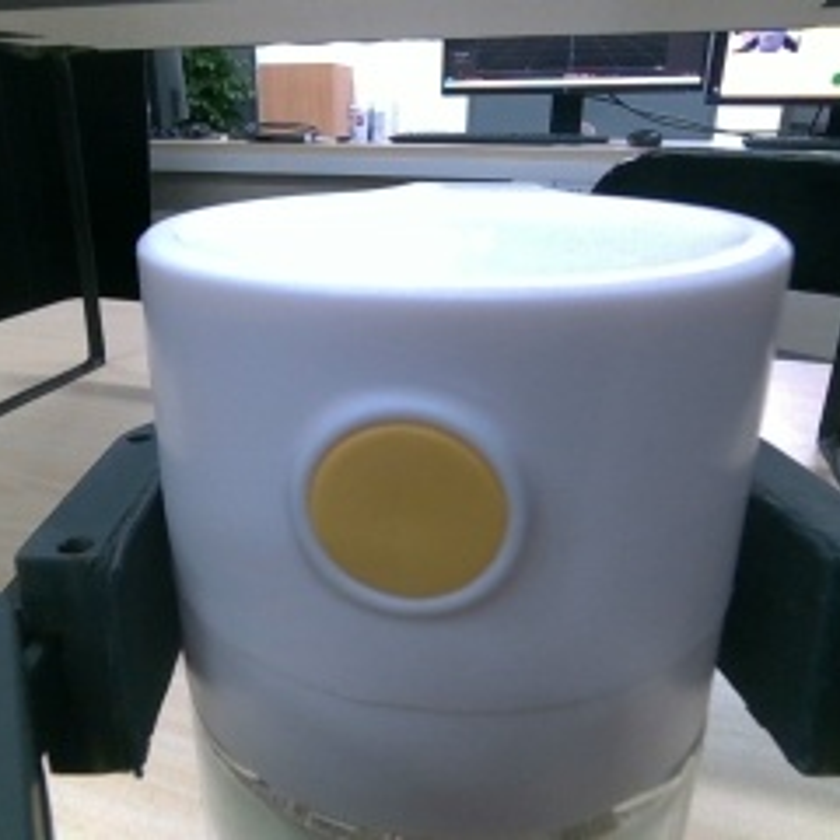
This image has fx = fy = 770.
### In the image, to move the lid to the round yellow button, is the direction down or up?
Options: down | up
down

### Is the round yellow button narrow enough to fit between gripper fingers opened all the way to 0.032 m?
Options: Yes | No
Yes

